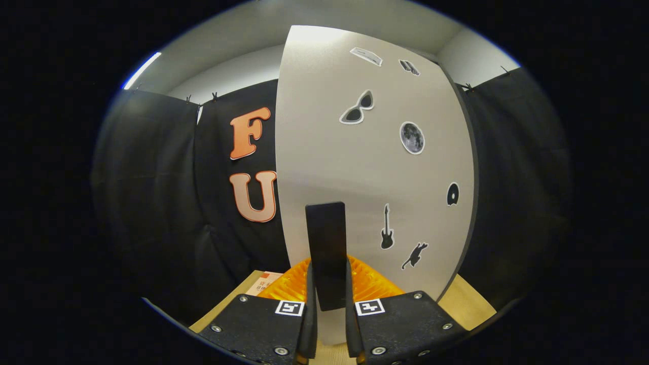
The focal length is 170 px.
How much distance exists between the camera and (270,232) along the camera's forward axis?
0.807 meters

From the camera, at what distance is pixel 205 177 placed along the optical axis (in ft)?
2.623

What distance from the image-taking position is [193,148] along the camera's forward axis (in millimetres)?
785

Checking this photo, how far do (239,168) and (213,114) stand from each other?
51.3 centimetres

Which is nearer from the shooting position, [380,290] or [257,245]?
[380,290]

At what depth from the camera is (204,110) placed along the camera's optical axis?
787 mm

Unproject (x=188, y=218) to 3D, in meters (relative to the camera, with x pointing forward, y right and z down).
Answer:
(0.714, -0.838, 0.199)

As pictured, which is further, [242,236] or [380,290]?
[242,236]

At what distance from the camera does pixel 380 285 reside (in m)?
0.091

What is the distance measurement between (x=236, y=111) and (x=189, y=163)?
1.551ft

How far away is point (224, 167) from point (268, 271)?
0.737m

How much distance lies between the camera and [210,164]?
31.35 inches

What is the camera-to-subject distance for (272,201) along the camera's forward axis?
2.592ft

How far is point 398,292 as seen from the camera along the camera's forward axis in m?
0.079

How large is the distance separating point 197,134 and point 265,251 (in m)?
0.969

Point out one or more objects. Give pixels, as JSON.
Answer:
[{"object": "printed card", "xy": [266, 284]}, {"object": "moon", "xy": [411, 137]}, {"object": "shoe cabinet door", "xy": [355, 167]}, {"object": "guitar", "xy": [387, 228]}, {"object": "disc", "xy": [452, 193]}, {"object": "cat", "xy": [415, 254]}]

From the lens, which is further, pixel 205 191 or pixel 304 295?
pixel 205 191

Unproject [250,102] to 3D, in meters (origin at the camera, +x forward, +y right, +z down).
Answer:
(0.768, -0.454, -0.580)
